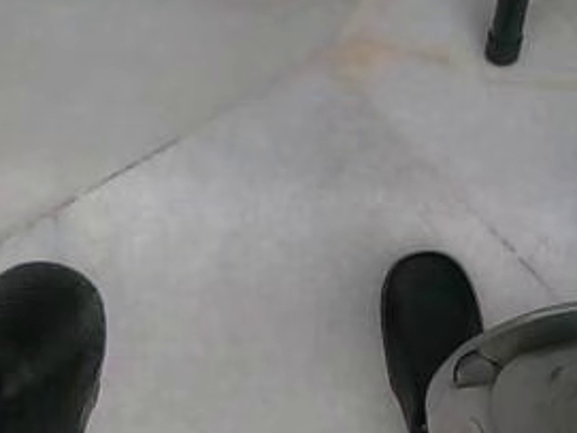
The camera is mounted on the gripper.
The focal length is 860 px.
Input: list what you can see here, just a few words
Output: pale floor tiles, two rounded black shapes, a dark leg, a grey curved object
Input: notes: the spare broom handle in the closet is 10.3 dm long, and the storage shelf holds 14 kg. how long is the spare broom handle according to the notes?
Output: the spare broom handle is 10.3 dm long.
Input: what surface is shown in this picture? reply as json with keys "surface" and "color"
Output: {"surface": "tiled floor", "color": "light grey"}
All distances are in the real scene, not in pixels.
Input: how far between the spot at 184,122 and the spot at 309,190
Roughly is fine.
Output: Approximately 0.10 m
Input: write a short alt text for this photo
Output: a blurry view looking down at a pale tiled floor, with two rounded black shapes near the bottom and a dark leg at the top right.
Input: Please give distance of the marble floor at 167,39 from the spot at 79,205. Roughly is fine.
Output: Approximately 0.13 m
